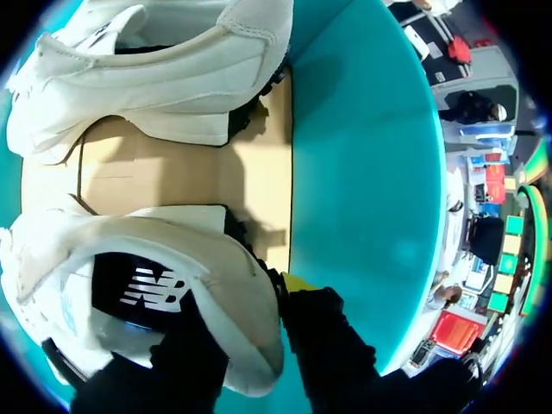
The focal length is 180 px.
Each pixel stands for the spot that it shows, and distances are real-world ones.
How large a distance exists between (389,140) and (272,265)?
5.67 inches

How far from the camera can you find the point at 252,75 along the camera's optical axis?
0.246ft

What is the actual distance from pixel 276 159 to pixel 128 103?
0.130 meters

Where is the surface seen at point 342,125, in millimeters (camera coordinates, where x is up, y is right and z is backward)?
(52, 48, -103)

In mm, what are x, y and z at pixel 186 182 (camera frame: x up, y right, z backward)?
(19, -67, -139)

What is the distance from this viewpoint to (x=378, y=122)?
0.251 ft

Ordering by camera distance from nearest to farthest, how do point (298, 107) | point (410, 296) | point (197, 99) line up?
point (410, 296)
point (197, 99)
point (298, 107)

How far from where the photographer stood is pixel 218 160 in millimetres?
147

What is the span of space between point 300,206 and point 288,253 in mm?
50

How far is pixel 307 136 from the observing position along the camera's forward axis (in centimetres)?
14.4

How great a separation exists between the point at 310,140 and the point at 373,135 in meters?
0.064

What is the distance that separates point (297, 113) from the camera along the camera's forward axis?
0.511 feet

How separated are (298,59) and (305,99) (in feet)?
0.189

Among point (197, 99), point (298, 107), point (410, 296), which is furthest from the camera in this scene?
point (298, 107)

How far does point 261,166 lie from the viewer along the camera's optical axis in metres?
0.160

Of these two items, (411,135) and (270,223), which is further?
(270,223)

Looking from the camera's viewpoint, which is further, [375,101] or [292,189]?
[292,189]

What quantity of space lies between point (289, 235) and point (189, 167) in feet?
0.361

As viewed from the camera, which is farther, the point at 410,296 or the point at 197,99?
the point at 197,99

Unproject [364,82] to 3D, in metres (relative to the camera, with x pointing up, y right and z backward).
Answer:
(0.073, 0.057, -0.079)

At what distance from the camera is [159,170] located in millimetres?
130

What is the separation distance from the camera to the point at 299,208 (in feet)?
0.514

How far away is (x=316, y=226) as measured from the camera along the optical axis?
0.133 m
